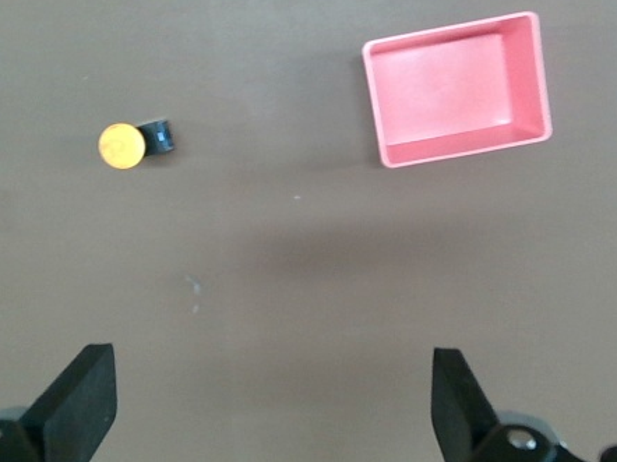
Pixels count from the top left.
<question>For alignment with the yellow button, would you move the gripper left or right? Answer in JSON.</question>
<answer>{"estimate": "left"}</answer>
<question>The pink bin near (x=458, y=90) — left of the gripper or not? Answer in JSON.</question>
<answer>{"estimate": false}</answer>
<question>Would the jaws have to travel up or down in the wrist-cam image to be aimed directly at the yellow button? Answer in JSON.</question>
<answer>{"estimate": "up"}</answer>
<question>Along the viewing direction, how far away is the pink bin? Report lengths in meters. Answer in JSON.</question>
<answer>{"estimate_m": 0.518}</answer>
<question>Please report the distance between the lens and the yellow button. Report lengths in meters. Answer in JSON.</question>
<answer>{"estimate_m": 0.461}</answer>
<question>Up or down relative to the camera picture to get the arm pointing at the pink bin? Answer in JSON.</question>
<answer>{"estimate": "up"}</answer>
